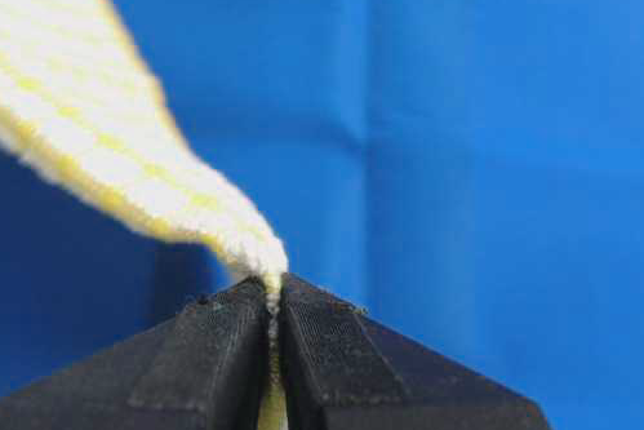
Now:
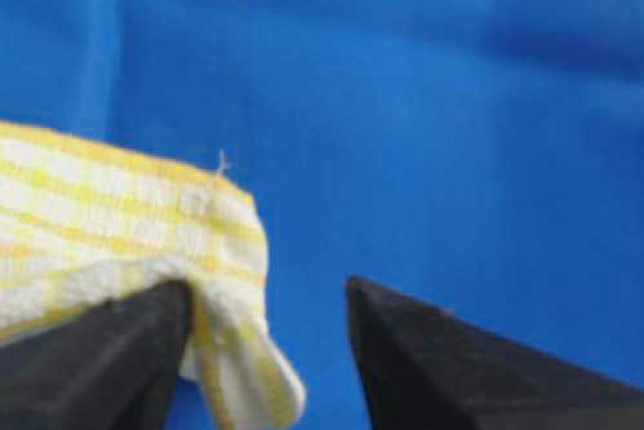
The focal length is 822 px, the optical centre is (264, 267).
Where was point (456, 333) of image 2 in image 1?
on the gripper
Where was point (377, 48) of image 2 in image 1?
out of view
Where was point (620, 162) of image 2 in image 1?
out of view
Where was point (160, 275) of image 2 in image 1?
moved
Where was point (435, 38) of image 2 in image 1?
out of view
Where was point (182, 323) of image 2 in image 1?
on the gripper
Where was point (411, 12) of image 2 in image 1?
out of view
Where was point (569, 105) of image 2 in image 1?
out of view
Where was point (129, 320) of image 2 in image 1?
on the gripper
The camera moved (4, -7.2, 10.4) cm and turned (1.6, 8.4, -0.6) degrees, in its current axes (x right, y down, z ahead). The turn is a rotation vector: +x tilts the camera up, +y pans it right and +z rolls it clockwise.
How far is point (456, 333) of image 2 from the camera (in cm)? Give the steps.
Same point in image 1: it moves with the camera, so can't triangulate
Depth by eye ~ 12.2 cm
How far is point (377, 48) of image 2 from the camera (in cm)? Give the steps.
Same point in image 1: out of view, so can't triangulate
Depth by eye ~ 28.5 cm
